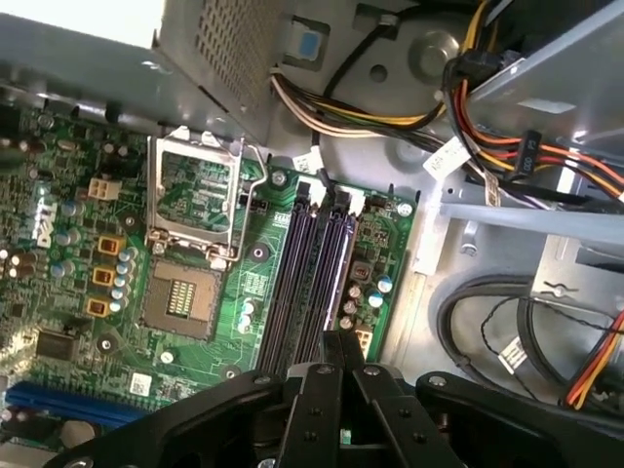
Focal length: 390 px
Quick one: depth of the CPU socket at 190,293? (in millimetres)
222mm.
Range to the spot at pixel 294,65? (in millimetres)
216mm.
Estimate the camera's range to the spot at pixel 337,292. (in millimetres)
206mm.
